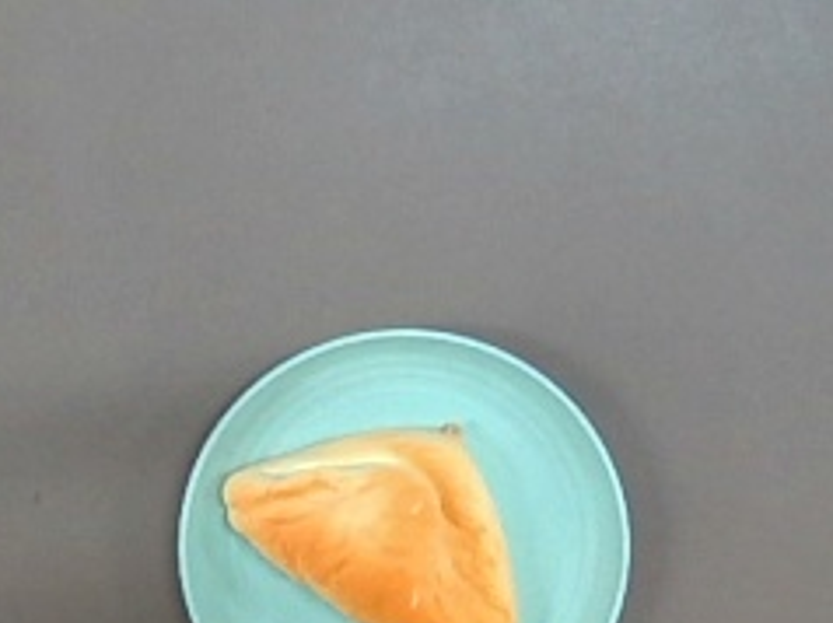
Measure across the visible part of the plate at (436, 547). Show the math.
Actual size ≈ 20.0 cm
Endpoints: (180, 547), (628, 547)
Size in pixels = 628 − 180 = 448 px
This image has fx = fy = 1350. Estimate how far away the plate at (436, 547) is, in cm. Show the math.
Depth = focal length × actual size ÷ size in pixels = 1350 × 20.0 ÷ 448 = 60.3 cm
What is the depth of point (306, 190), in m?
0.60
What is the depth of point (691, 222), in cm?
59.8
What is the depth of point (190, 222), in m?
0.60
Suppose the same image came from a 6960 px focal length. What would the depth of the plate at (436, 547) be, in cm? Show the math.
Depth = focal length × actual size ÷ size in pixels = 6960 × 20.0 ÷ 448 = 310.7 cm
